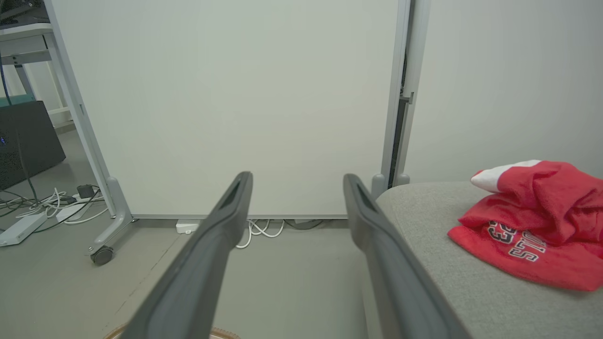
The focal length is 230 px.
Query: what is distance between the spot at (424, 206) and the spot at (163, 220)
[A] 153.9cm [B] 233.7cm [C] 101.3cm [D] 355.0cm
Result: C
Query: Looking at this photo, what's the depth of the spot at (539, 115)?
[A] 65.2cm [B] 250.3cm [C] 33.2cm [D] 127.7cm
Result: A
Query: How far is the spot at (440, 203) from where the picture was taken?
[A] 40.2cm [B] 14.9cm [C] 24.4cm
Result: A
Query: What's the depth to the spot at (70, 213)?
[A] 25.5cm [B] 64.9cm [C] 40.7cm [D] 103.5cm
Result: D
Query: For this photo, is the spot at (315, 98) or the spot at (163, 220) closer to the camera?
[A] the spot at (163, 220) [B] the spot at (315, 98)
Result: B
